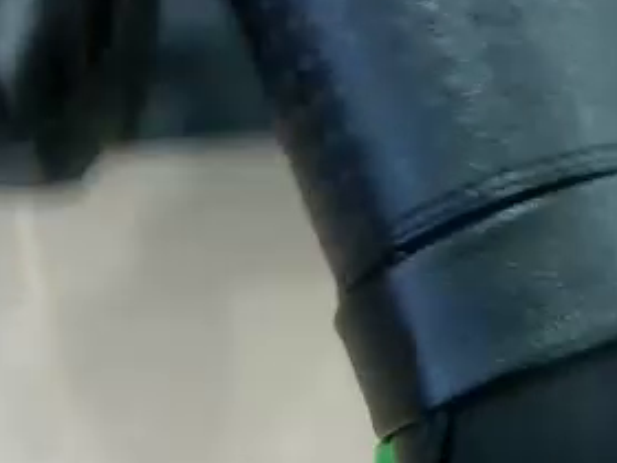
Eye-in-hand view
Seen from the camera, pixel (78, 417) lies at a depth of 36.9 cm.
From pixel (192, 228) to pixel (128, 287) it is 4.1 cm.
The camera is separated from pixel (128, 287) by 36.9 cm.
Of pixel (452, 435) and pixel (225, 364), nearest the camera position is pixel (452, 435).
Between pixel (419, 80) and pixel (192, 228), the more distant from the lens is pixel (192, 228).
Pixel (201, 34) lies at roughly 29.2 cm from the camera.
